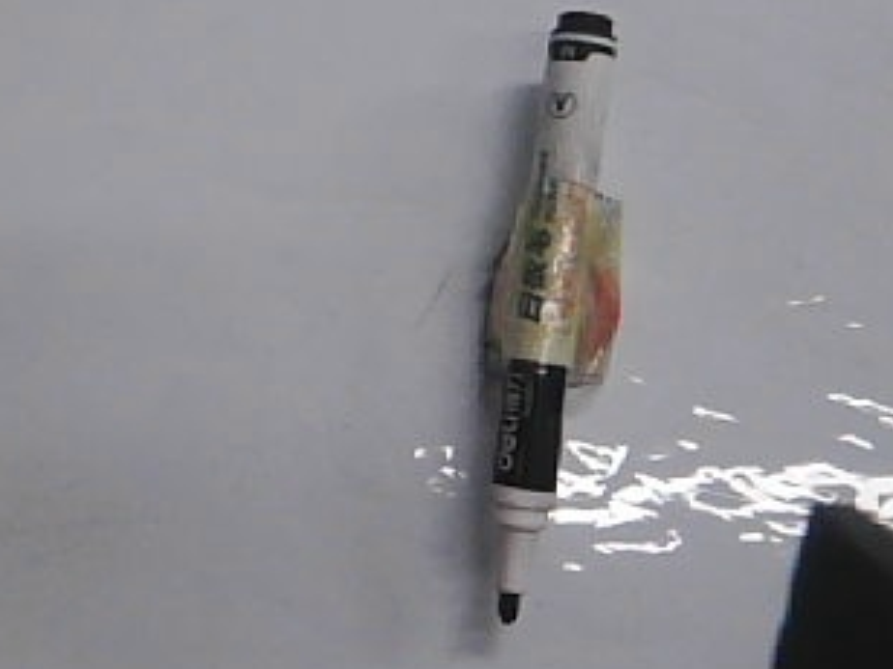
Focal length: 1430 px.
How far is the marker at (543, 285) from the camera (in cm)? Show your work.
Actual size ~ 13.4 cm
Edge pixels: (501, 617), (579, 14)
Apparent size = sqrt((579 - 501)**2 + (617 - 14)**2) = 608 px
Distance from the camera = focal length * actual size / apparent size = 1430 * 13.4 / 608 = 31.5 cm
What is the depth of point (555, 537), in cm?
33.2
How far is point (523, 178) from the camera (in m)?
0.345
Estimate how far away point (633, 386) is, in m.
0.337
